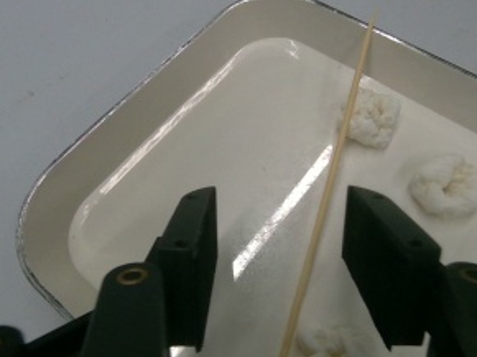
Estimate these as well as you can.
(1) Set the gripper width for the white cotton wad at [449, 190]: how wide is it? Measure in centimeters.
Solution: 2.2 cm
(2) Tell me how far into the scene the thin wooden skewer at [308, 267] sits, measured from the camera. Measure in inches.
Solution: 4.8 in
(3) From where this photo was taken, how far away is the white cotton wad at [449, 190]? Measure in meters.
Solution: 0.123 m
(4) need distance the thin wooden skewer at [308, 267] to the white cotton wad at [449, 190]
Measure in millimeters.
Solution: 56 mm
